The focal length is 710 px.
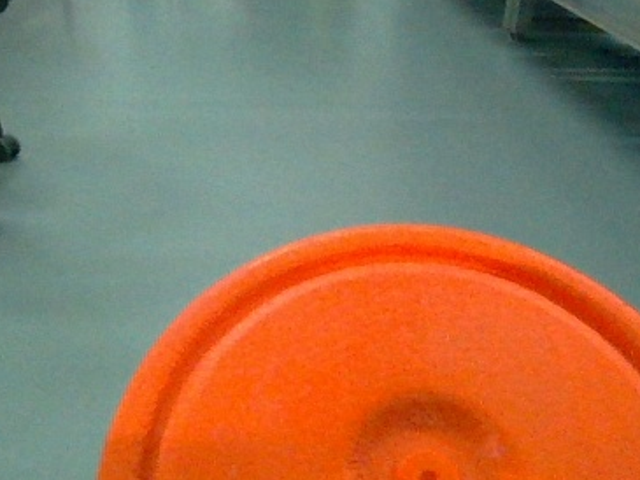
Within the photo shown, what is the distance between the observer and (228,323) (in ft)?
0.23

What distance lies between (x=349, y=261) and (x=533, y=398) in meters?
0.02

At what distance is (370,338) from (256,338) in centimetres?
1.2

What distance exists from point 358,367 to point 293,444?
0.033 ft

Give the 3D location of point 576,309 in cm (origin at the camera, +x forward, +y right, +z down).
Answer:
(7.1, 2.5, 0.7)

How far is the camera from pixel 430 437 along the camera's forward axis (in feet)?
0.23

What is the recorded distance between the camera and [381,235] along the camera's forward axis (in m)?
0.07

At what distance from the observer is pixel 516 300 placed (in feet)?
0.23

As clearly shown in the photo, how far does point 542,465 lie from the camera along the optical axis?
0.07 metres

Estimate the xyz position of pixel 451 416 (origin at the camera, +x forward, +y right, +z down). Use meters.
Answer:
(0.071, 0.013, 0.018)

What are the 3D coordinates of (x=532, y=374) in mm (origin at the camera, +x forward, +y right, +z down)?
(70, 21, 13)

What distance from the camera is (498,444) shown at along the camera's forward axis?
7.1 centimetres

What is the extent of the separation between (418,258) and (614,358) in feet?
0.07

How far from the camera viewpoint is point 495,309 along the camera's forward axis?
7.1 cm

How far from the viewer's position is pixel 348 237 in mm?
74

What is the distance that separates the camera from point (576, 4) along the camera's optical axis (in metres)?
1.78
